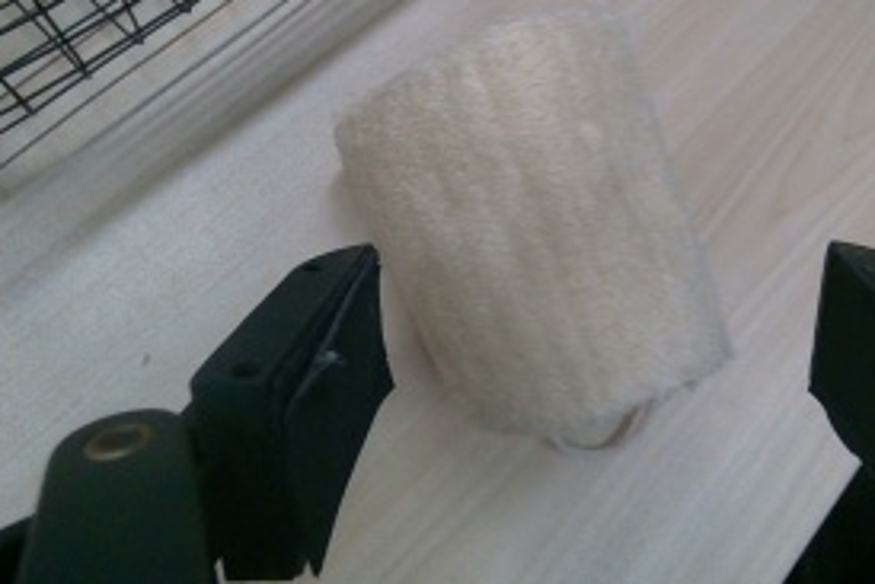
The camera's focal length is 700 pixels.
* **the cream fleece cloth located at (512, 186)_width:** 0.058m
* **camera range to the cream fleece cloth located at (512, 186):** 0.124m
